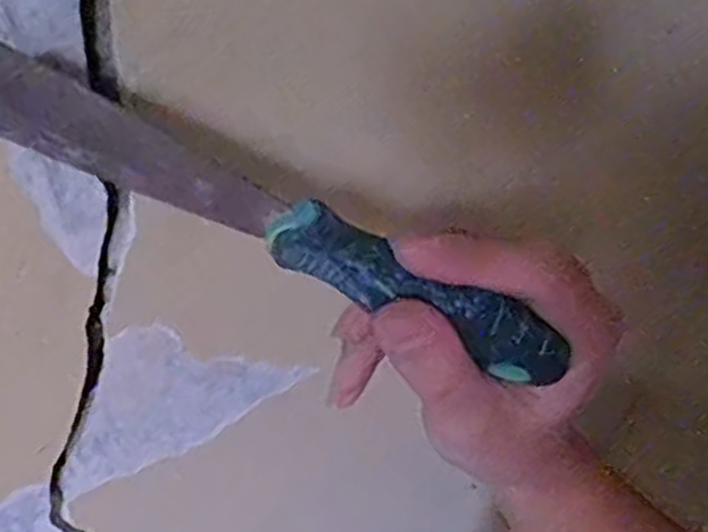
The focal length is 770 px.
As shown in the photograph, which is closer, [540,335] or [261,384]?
[540,335]

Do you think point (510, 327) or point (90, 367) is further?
point (90, 367)

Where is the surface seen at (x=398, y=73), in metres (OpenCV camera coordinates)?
(0.017, -0.071, 0.285)

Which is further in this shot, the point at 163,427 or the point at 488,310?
the point at 163,427

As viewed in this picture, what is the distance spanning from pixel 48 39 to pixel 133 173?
0.045 meters

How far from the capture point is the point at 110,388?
37.1cm

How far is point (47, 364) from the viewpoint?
1.101ft

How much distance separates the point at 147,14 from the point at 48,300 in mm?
121

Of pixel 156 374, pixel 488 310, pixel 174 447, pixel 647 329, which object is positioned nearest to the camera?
pixel 488 310

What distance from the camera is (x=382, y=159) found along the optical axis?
0.315 meters

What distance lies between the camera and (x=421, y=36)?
270 mm

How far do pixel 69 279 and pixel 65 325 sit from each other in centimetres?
2.6

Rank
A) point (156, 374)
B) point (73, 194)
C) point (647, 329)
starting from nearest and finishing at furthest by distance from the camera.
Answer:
1. point (73, 194)
2. point (647, 329)
3. point (156, 374)

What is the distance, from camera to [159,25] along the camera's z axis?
261 millimetres

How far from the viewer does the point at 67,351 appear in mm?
336

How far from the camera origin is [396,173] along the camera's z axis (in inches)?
12.52

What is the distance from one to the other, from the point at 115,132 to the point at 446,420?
0.151 m

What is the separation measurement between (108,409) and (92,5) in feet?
0.682

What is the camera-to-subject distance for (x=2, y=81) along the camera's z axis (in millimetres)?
227

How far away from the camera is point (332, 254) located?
24.0cm

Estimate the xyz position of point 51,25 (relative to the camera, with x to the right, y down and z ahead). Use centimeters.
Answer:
(-8.9, -7.1, 23.8)

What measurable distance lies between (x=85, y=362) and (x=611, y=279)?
0.228 metres

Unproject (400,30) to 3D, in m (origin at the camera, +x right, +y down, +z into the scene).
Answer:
(0.016, -0.082, 0.271)
